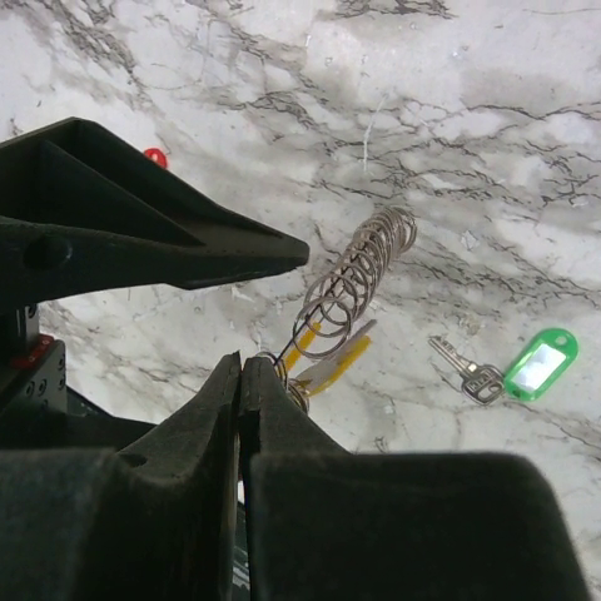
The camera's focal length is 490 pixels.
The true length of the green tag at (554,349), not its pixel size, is five centimetres.
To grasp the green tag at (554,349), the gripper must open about two centimetres.
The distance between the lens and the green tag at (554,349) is twenty-seven centimetres.
